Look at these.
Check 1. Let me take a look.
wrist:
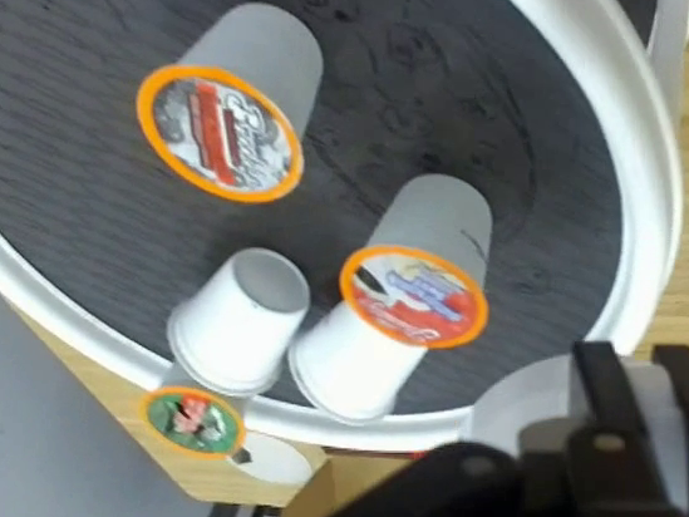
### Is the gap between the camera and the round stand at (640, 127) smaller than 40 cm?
yes

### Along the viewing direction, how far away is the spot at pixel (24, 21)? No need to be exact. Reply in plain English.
The depth is 34 cm.

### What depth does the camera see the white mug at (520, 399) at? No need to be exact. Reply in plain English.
21 cm or so.

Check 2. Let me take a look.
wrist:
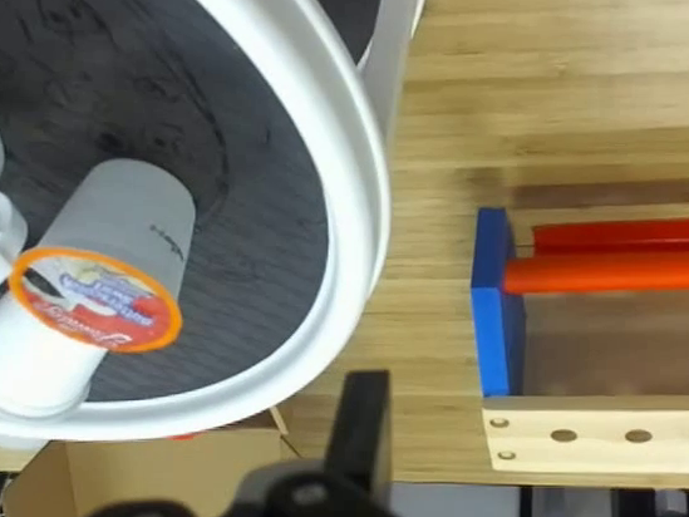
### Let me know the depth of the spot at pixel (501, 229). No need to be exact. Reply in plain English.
The depth is 50 cm.

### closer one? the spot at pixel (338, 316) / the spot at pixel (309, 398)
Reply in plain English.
The spot at pixel (338, 316).

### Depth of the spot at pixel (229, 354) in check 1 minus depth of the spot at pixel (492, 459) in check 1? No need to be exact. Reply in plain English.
26 cm behind.

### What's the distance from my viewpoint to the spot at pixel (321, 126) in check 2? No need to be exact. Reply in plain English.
Approximately 27 cm.

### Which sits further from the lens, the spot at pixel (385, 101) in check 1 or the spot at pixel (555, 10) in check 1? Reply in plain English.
The more distant is the spot at pixel (385, 101) in check 1.

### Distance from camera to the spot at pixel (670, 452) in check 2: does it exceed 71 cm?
no

